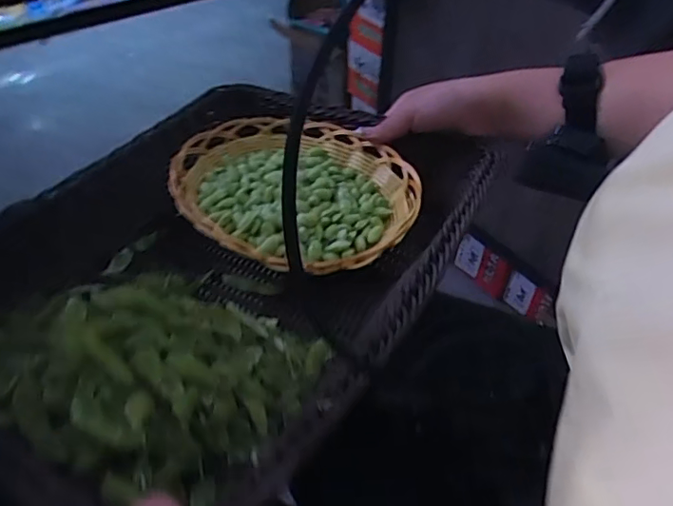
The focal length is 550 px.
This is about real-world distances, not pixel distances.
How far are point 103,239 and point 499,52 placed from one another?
1.069 m

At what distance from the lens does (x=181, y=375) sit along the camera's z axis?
28.8 centimetres

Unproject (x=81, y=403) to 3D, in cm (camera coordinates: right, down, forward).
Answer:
(-12.7, 7.5, 27.5)

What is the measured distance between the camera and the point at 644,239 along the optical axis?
194 mm

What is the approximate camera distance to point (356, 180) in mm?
486

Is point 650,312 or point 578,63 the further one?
point 578,63

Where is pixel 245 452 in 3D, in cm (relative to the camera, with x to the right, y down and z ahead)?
(-4.7, 10.3, 28.6)

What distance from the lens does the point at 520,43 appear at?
124.2cm

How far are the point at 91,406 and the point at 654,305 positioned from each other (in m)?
0.251

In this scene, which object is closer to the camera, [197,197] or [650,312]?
[650,312]

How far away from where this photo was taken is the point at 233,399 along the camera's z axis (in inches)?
11.59

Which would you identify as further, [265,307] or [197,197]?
[197,197]

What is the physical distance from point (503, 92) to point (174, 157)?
11.23 inches

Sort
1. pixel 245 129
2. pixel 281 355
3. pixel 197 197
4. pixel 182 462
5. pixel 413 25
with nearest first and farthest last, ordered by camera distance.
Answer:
pixel 182 462 < pixel 281 355 < pixel 197 197 < pixel 245 129 < pixel 413 25

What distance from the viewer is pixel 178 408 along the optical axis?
0.909 ft

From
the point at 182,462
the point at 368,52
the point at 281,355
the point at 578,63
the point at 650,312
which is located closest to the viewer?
the point at 650,312

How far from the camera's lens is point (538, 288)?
3.851ft

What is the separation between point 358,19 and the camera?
1.358 meters

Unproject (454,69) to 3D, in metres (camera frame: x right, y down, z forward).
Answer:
(0.275, -0.425, 1.281)

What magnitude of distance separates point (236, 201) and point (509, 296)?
998mm

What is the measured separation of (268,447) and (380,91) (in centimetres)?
113.9

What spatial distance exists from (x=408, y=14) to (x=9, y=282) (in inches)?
37.89

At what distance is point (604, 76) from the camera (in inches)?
15.15
